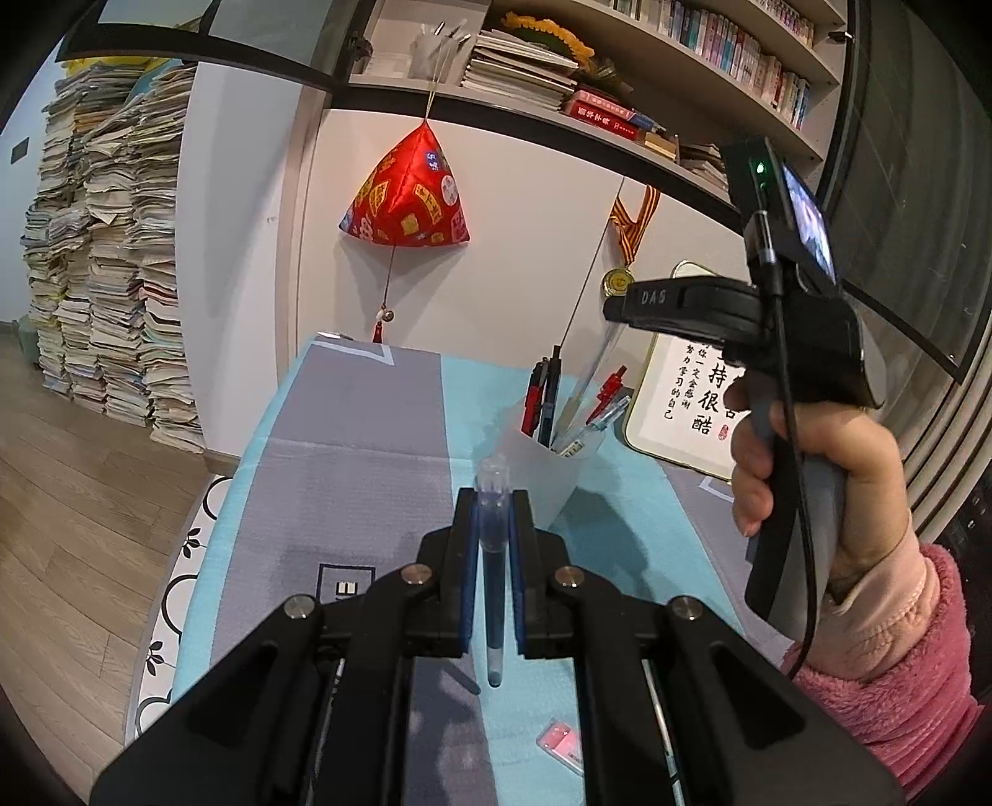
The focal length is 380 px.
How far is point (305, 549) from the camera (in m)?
0.23
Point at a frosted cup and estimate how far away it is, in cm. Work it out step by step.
Location: (549, 477)
Endpoints: (495, 452), (577, 482)
Span in the image = sqrt((577 - 495)^2 + (482 - 452)^2) = 87 px
Real span ≈ 6.4 cm
Depth = focal length * real span / span in the image = 380 * 6.4 / 87 = 28.0 cm
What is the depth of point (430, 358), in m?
0.48
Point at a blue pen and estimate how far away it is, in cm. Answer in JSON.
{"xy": [494, 474], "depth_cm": 11.7}
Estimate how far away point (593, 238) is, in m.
0.62
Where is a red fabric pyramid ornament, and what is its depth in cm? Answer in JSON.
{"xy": [408, 203], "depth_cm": 41.5}
